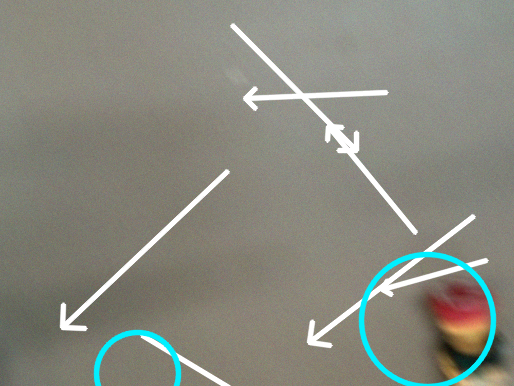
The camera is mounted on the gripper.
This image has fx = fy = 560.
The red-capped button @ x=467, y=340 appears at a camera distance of 36 cm.
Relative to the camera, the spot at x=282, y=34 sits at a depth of 34 cm.
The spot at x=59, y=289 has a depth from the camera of 36 cm.
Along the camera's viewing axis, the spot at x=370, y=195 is 37 cm out.
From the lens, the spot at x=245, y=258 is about 37 cm away.
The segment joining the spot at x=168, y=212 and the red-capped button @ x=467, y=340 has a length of 21 cm.
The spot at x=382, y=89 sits 35 cm from the camera.
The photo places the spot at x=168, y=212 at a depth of 36 cm.
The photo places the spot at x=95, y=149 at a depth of 35 cm.
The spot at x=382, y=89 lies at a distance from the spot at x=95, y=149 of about 18 cm.
